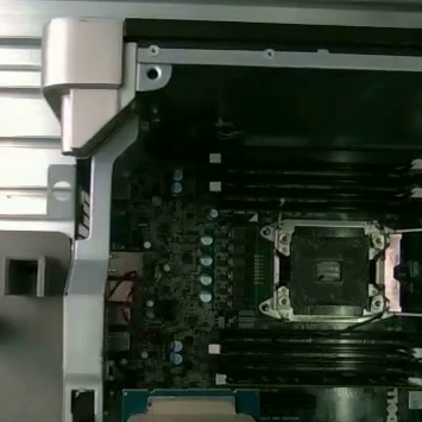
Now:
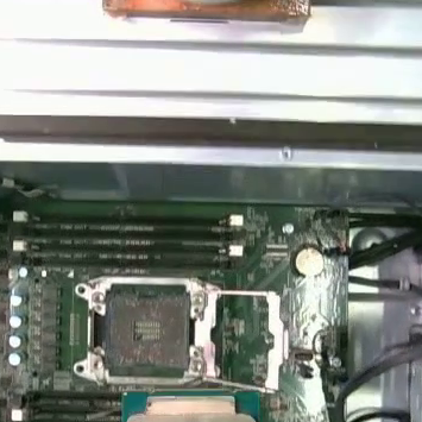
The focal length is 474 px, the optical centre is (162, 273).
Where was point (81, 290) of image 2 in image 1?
[266, 232]
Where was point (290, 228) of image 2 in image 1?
out of view
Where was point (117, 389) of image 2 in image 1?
[299, 326]
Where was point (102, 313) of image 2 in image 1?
[287, 254]
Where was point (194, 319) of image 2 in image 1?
[374, 259]
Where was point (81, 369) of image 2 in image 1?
[266, 307]
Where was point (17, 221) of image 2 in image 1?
[212, 163]
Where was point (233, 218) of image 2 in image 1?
[416, 162]
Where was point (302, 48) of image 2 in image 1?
out of view
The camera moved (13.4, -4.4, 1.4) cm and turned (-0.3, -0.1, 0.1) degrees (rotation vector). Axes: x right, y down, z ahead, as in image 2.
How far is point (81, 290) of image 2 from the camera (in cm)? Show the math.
Same point in image 1: (266, 232)
Lens distortion: small
With the camera's turn undone = (266, 232) rotated by (0.3, 0.1, -0.1) degrees = (267, 229)
Disparity in x = 267 - 81 = 186 px
Pixels from centre = 267 - 162 = 105 px
Depth = (focal length * move right - pixels from centre * move ahead) / disparity = (474 * 13.4 - 105 * 1.4) / 186 = (6351.6 - 147) / 186 = 6204.6 / 186 = 33.4 cm
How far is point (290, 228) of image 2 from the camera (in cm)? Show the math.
Same point in image 1: out of view, so can't triangulate
Depth ≈ 33.7 cm
